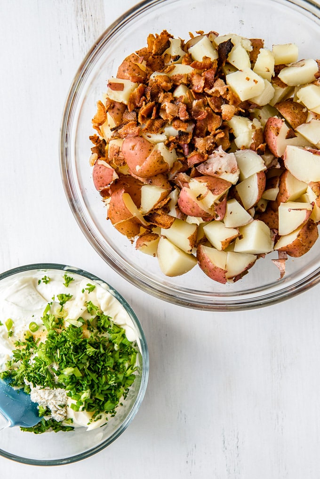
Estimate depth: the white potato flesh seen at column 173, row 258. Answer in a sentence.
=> From the viewpoint of this photo, the white potato flesh seen at column 173, row 258 is 509 millimeters away.
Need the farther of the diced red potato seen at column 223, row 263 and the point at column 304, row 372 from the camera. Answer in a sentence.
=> Of the diced red potato seen at column 223, row 263 and the point at column 304, row 372, the one with the larger depth is the point at column 304, row 372.
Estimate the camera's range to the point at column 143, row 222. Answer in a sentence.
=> The point at column 143, row 222 appears at a camera distance of 508 millimeters.
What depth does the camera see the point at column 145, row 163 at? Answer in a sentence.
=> The point at column 145, row 163 lies at roughly 477 millimeters from the camera.
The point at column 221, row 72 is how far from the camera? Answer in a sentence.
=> The z-distance from the camera to the point at column 221, row 72 is 501 millimeters.
